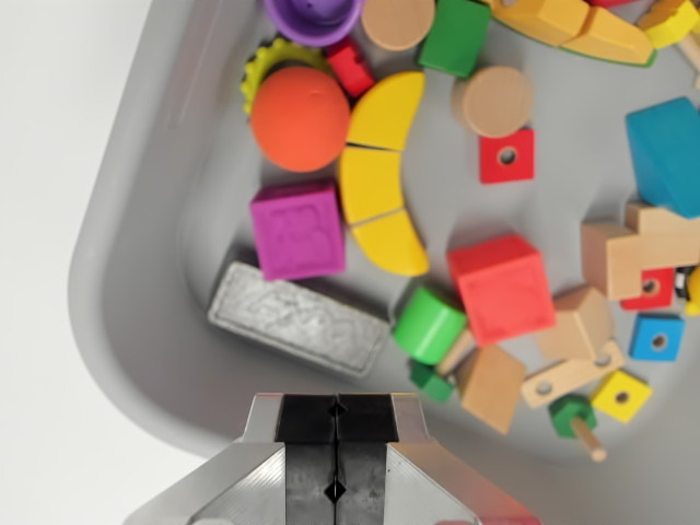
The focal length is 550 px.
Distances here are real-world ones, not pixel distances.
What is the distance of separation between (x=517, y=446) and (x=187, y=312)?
0.892 ft

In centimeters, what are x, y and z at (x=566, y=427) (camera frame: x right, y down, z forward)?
(15.5, 11.3, 45.5)

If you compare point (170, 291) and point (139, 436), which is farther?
point (139, 436)

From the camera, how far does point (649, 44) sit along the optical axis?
0.341m

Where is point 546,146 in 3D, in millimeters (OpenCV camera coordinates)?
(121, -86, 389)

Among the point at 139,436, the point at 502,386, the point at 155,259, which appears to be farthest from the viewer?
the point at 139,436

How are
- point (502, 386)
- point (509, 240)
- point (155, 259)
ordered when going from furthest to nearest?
point (502, 386) > point (509, 240) > point (155, 259)

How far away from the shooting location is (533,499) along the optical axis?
422mm

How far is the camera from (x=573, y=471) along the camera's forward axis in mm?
467

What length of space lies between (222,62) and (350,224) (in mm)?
118

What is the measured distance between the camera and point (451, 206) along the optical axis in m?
0.400

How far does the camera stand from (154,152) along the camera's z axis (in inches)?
11.60

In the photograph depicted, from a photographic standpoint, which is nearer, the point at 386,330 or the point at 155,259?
the point at 155,259

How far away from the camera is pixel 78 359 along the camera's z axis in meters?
0.443

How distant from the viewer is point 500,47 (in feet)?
1.204

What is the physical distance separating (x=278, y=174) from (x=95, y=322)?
14.3cm

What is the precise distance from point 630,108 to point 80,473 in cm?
48.1

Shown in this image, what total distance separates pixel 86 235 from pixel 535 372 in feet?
1.056

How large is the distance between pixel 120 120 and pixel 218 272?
0.151 meters

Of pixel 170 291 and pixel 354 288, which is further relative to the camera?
pixel 354 288

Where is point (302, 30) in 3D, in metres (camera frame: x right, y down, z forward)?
(-0.025, -0.106, 0.254)

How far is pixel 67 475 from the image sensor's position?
476 millimetres

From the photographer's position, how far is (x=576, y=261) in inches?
16.47
